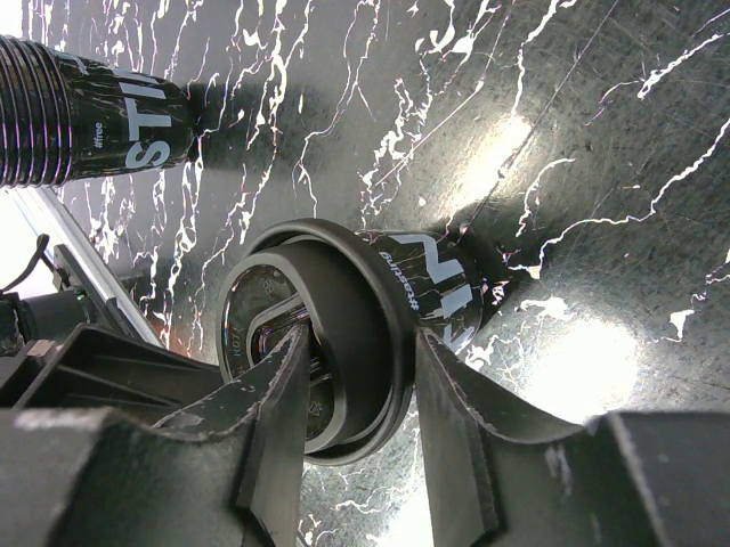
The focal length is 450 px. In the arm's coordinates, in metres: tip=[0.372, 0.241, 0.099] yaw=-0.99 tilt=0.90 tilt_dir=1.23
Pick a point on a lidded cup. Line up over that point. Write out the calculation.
Lidded cup: at (445, 274)
Going straight down, the gripper lands at: (364, 336)
Offset right in the image ≈ 0.003 m
Offset up in the image ≈ 0.014 m
Image right, in the arm's axes = (cos(yaw), sin(yaw)) = (cos(-0.99), sin(-0.99)) = (0.549, -0.836)
Image up, in the arm's axes = (-sin(yaw), cos(yaw)) = (0.836, 0.549)
Move = offset right × image right + offset up × image up = 0.003 × (0.549, -0.836) + 0.014 × (0.836, 0.549) = (0.013, 0.005) m
Goal = tip + move = (0.372, 0.241) + (0.013, 0.005) = (0.385, 0.246) m
Length of the move = √(0.013² + 0.005²) = 0.014 m
Lined up before the move (within 0.02 m)? 0.014 < 0.02, so yes
